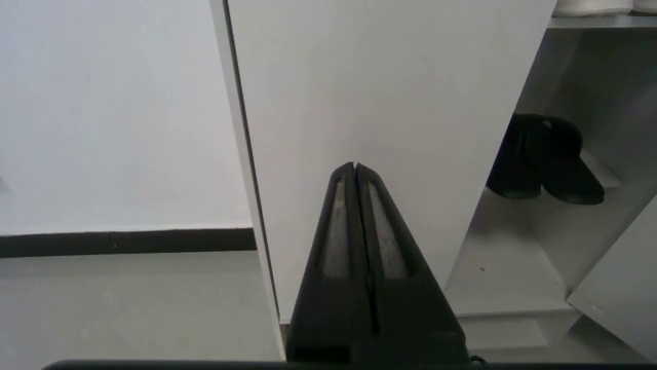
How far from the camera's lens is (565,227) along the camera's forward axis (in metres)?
0.551

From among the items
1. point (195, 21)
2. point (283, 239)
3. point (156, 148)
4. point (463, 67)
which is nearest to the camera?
point (463, 67)

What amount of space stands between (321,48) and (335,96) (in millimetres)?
38

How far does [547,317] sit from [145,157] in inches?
30.69

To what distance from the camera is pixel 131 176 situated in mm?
638

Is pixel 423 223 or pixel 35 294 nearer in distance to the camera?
pixel 423 223

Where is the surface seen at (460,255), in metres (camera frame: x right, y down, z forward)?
(0.236, 0.117, 0.602)

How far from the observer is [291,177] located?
1.027 ft

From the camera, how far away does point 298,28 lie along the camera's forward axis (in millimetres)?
232

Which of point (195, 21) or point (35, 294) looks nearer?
point (195, 21)

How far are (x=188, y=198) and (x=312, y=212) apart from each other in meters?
0.429

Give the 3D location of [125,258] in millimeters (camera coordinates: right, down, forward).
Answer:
(-455, 153, 751)

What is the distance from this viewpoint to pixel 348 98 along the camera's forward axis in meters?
0.268

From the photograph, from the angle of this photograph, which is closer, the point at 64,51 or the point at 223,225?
the point at 64,51

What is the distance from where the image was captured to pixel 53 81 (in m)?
0.521

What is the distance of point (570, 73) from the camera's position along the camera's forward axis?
53.7 centimetres

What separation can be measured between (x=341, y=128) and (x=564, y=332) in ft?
1.811

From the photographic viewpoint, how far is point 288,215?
0.344m

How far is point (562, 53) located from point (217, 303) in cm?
75.5

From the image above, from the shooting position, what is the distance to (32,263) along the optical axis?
2.429 feet

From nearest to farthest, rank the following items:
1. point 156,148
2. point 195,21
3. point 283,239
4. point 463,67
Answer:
point 463,67
point 283,239
point 195,21
point 156,148

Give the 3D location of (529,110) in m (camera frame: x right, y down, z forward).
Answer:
(0.352, -0.140, 0.589)

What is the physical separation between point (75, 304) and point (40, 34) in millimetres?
501
